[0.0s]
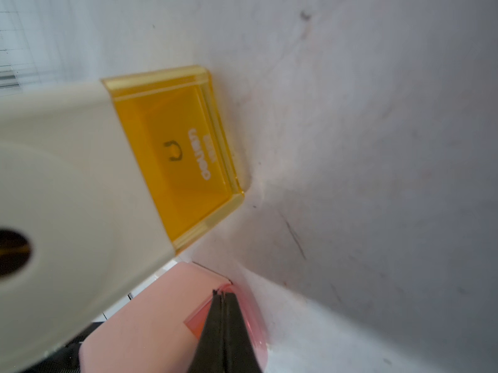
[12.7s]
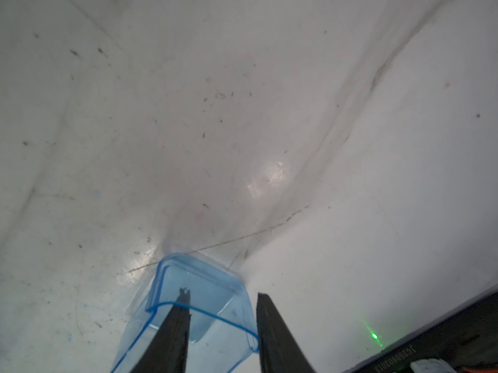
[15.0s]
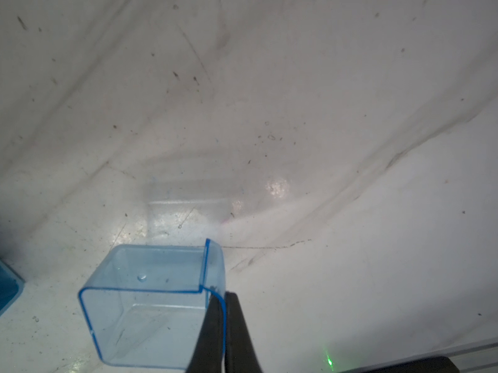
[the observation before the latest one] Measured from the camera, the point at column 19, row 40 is 0.06 m away.
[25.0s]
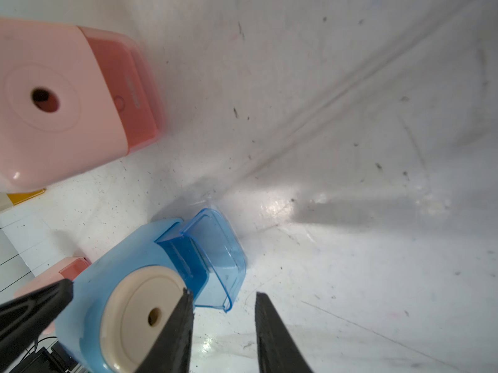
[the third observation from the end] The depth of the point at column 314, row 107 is 0.10 m.
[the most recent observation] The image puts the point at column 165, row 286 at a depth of 0.12 m.
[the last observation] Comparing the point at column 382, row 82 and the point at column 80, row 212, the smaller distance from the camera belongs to the point at column 382, row 82.
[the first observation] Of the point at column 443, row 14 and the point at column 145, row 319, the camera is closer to the point at column 443, row 14.
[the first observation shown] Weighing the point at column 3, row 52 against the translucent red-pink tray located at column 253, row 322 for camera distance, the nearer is the translucent red-pink tray located at column 253, row 322.
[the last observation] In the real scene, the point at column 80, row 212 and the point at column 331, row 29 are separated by 0.28 m, point to point.
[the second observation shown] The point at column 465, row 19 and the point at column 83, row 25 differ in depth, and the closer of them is the point at column 83, row 25.
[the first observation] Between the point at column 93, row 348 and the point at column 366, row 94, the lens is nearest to the point at column 366, row 94.
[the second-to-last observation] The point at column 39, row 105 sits 0.09 m from the camera.
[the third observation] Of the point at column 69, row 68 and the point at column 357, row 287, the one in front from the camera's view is the point at column 69, row 68.
